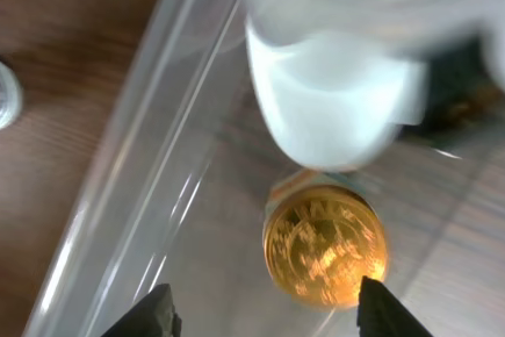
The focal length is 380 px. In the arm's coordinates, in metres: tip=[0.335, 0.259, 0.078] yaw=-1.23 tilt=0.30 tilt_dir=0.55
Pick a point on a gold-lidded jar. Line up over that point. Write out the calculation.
Gold-lidded jar: pixel (325, 238)
Going straight down, the gripper lands at: (256, 260)
Offset right in the image ~ 0.021 m
Offset up in the image ~ 0.009 m
Image right, in the arm's axes = (cos(yaw), sin(yaw)) = (cos(-1.23), sin(-1.23)) = (0.334, -0.942)
Image up, in the arm's axes = (-sin(yaw), cos(yaw)) = (0.942, 0.334)
Move = offset right * image right + offset up * image up = 0.021 * (0.334, -0.942) + 0.009 * (0.942, 0.334) = (0.015, -0.017) m
Goal = tip + move = (0.335, 0.259) + (0.015, -0.017) = (0.350, 0.242) m
Length of the move = sqrt(0.015**2 + (-0.017)**2) = 0.023 m
Lined up before moving (within 0.02 m)? 0.023 >= 0.02, so no
